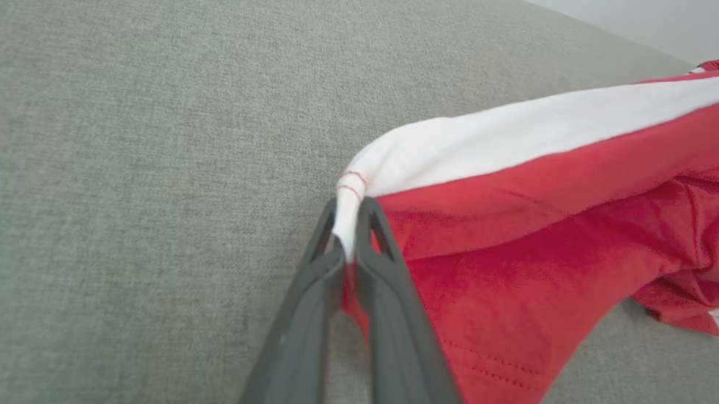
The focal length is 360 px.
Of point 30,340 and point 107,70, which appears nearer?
point 30,340

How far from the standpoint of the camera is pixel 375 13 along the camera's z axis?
209 mm

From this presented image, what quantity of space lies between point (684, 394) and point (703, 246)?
0.065m

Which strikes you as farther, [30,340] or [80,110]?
[80,110]

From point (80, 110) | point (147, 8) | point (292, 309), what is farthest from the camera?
point (147, 8)

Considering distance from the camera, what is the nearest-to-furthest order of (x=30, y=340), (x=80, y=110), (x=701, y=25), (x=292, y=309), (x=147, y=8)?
(x=292, y=309) < (x=30, y=340) < (x=80, y=110) < (x=147, y=8) < (x=701, y=25)

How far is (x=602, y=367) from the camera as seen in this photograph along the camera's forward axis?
146 mm

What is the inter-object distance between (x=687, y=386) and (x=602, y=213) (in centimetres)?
8.1

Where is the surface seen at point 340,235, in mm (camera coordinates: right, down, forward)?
(-5, 8, 83)

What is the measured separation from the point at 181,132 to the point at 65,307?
0.063 meters

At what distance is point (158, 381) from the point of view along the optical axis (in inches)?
3.68

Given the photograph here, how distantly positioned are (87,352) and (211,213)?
48mm

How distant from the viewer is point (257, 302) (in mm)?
109

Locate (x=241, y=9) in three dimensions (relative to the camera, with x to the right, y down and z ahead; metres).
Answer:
(-0.059, -0.096, 0.169)

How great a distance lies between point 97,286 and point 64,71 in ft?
0.271

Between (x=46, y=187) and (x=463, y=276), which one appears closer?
(x=46, y=187)

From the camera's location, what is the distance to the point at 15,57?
11.6 cm

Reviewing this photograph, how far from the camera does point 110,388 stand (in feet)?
0.293

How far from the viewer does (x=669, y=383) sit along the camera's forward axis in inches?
6.13

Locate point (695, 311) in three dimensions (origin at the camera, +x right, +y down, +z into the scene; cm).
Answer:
(15.7, 5.1, 17.2)

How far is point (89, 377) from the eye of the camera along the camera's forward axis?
3.48 inches

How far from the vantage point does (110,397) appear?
0.291ft

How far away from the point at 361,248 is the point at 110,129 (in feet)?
0.321
